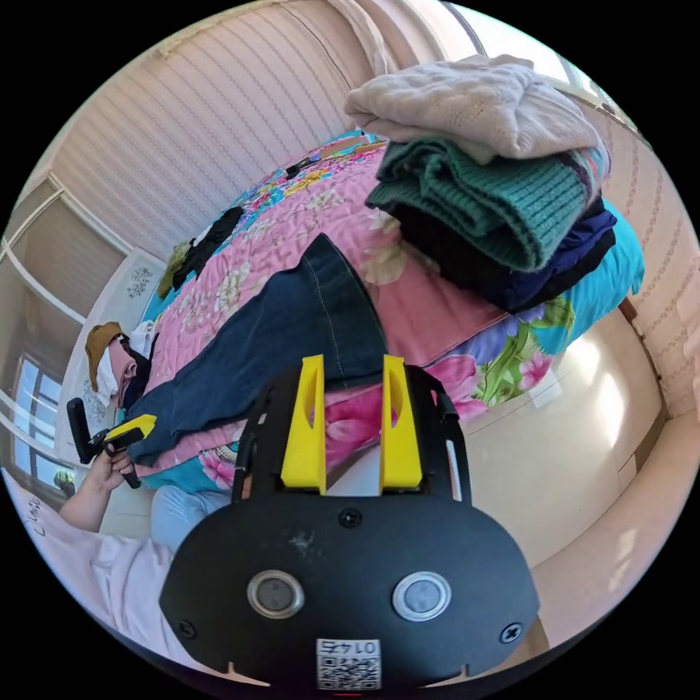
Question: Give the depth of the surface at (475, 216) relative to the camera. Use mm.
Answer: Maybe 146mm.

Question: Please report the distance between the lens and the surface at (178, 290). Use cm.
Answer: The surface at (178, 290) sits about 93.3cm away.

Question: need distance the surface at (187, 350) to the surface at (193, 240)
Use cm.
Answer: Close to 126.6cm.

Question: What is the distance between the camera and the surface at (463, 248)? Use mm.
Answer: That's 189mm.

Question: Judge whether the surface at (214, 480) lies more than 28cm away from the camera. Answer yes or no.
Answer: yes

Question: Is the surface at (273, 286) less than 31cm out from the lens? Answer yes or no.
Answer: no

